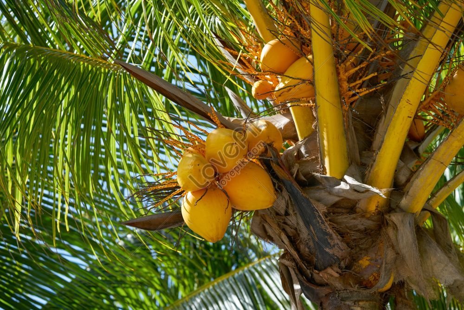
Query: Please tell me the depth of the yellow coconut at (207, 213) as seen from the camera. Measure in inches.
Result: Estimated at 116.2 inches.
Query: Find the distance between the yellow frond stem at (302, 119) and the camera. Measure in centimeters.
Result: That's 334.5 centimeters.
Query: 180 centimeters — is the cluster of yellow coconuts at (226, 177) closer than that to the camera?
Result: No.
